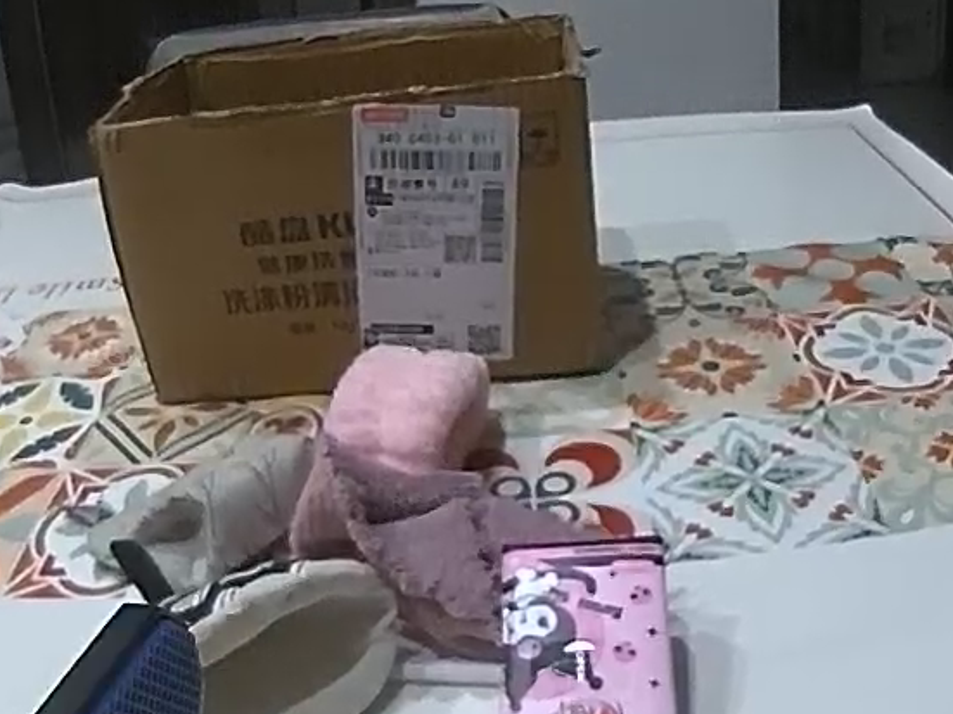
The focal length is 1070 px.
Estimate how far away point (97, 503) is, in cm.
43.2
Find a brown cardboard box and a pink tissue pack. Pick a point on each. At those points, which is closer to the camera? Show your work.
Brown cardboard box: at (225, 158), depth ≈ 45.1 cm
Pink tissue pack: at (580, 609), depth ≈ 31.1 cm
Depths: 31.1 < 45.1
Closer to the camera: pink tissue pack
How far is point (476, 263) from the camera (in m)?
0.485
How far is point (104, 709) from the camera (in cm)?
8.4
